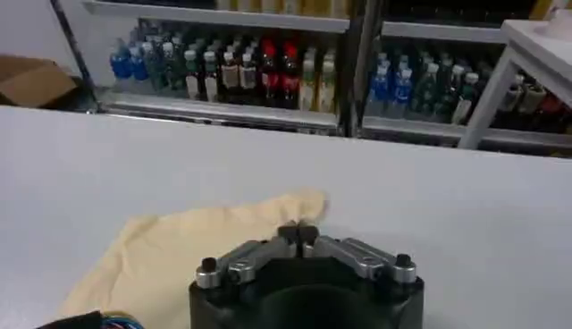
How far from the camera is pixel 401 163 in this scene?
0.26 meters

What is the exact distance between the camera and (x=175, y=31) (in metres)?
1.04

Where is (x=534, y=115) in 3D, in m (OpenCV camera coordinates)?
(0.831, -0.185, 0.991)

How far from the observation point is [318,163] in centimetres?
25.8

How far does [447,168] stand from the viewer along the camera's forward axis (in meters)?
0.26

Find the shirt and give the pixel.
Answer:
[215, 246]

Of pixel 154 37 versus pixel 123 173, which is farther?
pixel 154 37

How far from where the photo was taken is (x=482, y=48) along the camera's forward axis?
941 mm

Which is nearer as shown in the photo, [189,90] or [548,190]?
[548,190]

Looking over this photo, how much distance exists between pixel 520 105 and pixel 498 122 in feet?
0.33

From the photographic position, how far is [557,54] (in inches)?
20.20

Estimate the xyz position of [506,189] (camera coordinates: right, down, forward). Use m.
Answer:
(0.178, 0.016, 0.240)

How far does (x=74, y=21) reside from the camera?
1070 mm

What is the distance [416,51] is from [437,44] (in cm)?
6.7

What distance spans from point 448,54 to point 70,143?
104.8 centimetres

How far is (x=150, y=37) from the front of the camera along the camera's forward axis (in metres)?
1.03

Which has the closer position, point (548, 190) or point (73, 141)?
point (548, 190)

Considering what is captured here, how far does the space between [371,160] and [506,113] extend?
1.02m

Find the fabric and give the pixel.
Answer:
[279, 213]
